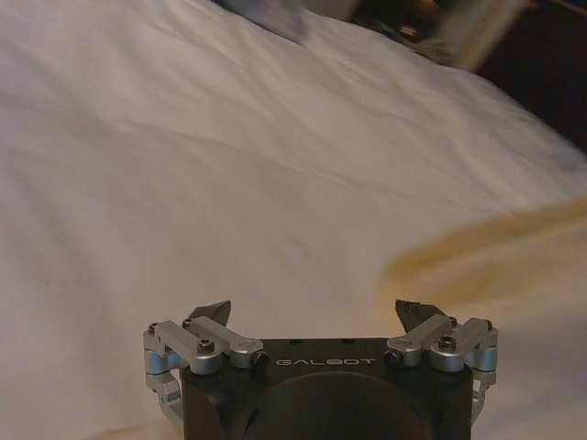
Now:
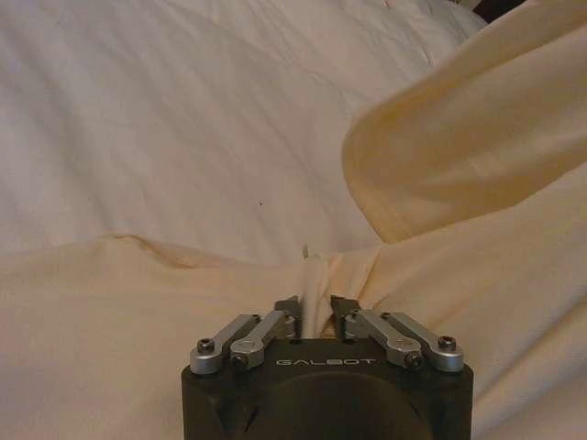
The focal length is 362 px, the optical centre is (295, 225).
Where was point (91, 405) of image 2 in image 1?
out of view
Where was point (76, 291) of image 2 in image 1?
out of view
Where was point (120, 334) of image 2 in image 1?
out of view
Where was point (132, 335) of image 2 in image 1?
out of view
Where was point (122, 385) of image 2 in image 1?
out of view
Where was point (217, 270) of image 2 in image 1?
out of view
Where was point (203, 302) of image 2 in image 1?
out of view
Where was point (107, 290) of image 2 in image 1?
out of view
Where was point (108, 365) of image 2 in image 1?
out of view
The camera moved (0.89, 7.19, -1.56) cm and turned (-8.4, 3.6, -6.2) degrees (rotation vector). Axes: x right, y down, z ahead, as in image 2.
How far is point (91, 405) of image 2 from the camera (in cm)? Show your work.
Same point in image 1: out of view, so can't triangulate
Depth: about 17.1 cm
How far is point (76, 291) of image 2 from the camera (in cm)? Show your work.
Same point in image 1: out of view, so can't triangulate
Depth: about 19.8 cm
